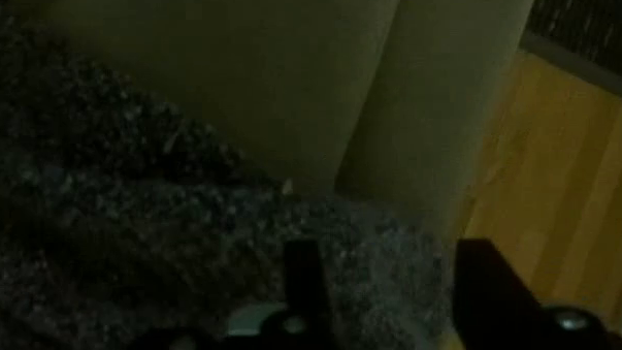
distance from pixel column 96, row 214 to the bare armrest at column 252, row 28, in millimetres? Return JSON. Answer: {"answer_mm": 74}
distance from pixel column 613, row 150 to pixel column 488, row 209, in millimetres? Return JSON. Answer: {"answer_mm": 247}
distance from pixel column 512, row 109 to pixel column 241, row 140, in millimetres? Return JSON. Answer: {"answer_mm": 954}
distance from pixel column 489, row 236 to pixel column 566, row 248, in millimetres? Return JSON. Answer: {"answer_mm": 156}
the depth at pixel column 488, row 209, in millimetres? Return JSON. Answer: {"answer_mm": 1133}
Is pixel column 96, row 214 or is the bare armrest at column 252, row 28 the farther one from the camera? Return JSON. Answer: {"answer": "bare armrest at column 252, row 28"}
